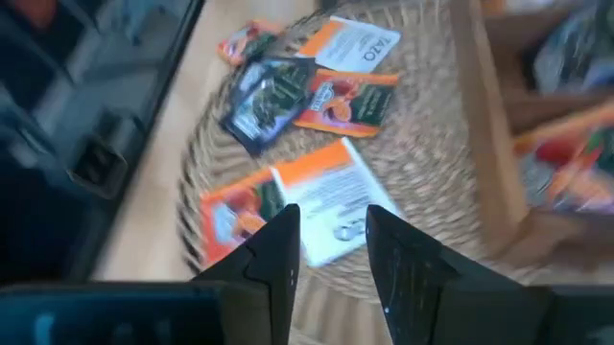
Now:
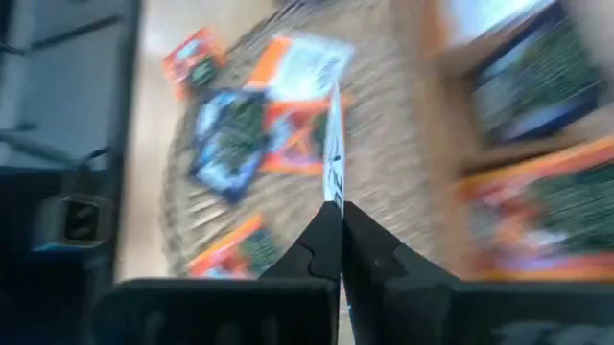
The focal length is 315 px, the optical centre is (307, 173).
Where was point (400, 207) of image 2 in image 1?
[437, 169]
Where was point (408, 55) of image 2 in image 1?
[456, 43]
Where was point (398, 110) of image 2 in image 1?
[442, 86]
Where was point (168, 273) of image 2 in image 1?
[175, 212]
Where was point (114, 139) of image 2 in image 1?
[156, 91]
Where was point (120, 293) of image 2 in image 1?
on the gripper
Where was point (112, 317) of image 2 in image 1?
on the gripper
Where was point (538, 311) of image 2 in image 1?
on the gripper
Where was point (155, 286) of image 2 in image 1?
on the gripper
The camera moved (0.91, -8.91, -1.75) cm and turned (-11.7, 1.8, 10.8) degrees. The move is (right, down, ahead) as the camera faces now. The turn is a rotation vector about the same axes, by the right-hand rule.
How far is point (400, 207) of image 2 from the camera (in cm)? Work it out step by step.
In image 1: (437, 169)
Lens distortion: small
Corrected for the turn = (437, 169) rotated by (11.7, -1.8, -10.8) degrees = (420, 80)
Shift in y = 80 - 207 = -127 px
Pixels from centre = 80 - 173 = -93 px
Depth = (focal length × move down - pixels from centre × move ahead) / shift = (315 × (-8.91) - (-93) × (-1.75)) / (-127) = (-2806.65 - 162.75) / (-127) = -2969.4 / (-127) = 23.4 cm
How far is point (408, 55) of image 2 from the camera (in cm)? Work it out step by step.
In image 1: (456, 43)
Lens distortion: small
Corrected for the turn = (456, 43) rotated by (11.7, -1.8, -10.8) degrees = (426, -67)
Shift in y = -67 - 55 = -122 px
Pixels from centre = -67 - 173 = -240 px
Depth = (focal length × move down - pixels from centre × move ahead) / shift = (315 × (-8.91) - (-240) × (-1.75)) / (-122) = (-2806.65 - 420) / (-122) = -3226.65 / (-122) = 26.4 cm
